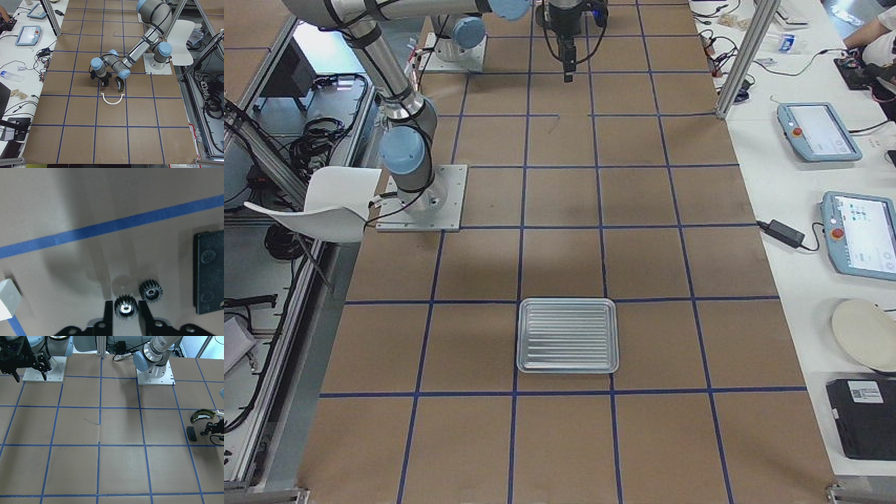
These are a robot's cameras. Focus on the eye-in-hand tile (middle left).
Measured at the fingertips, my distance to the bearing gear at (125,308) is 0.2 centimetres.
